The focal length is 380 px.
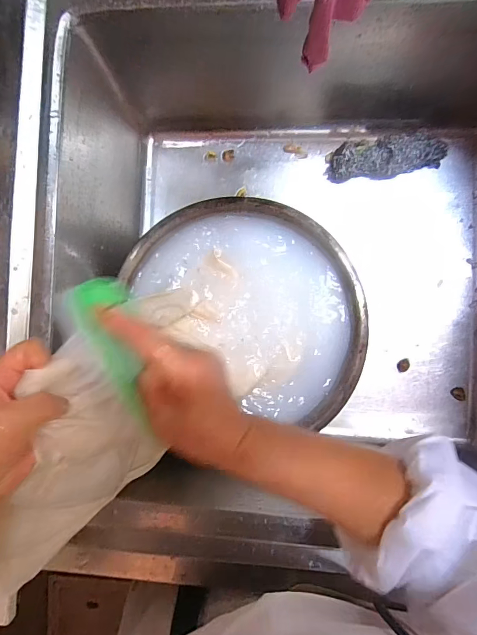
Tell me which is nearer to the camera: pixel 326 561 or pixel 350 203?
pixel 326 561

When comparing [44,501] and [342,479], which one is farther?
[44,501]

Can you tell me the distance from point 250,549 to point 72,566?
0.573 ft

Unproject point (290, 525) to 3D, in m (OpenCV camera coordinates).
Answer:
(0.050, 0.199, 0.364)

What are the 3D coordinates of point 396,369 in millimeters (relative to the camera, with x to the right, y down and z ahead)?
(249, 82, 600)

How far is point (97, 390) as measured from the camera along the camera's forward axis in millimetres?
319

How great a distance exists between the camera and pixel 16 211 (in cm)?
39.2

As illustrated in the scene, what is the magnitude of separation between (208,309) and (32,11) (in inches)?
14.80

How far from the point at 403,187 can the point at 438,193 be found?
0.055 meters

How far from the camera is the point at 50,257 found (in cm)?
39.3

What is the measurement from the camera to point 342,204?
2.035ft

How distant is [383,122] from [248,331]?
1.314 ft

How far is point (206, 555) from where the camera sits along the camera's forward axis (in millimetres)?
365

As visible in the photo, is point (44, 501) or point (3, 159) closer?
point (44, 501)

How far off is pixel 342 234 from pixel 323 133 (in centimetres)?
16.3

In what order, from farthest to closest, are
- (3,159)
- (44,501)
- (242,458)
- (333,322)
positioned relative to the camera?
(333,322), (3,159), (44,501), (242,458)

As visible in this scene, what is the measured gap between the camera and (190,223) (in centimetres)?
53.0

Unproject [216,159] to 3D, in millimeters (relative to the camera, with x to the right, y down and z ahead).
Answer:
(-37, -264, 635)

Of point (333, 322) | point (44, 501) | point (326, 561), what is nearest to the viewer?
point (44, 501)

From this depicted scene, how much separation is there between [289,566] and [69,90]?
1.736 ft

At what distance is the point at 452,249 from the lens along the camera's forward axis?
0.601 meters

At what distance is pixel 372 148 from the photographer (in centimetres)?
57.1

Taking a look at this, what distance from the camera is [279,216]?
1.689ft
